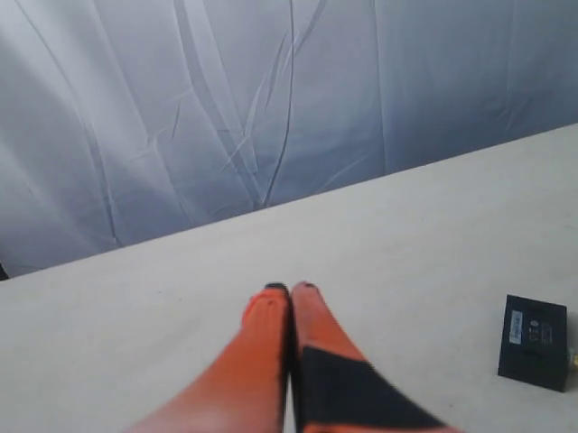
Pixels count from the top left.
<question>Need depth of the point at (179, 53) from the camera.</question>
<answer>0.69 m</answer>
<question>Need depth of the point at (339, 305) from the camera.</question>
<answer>0.52 m</answer>
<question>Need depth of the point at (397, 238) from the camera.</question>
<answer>0.61 m</answer>
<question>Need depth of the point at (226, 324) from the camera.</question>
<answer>0.52 m</answer>
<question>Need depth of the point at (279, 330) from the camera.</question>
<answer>0.09 m</answer>
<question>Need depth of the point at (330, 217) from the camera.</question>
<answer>0.67 m</answer>
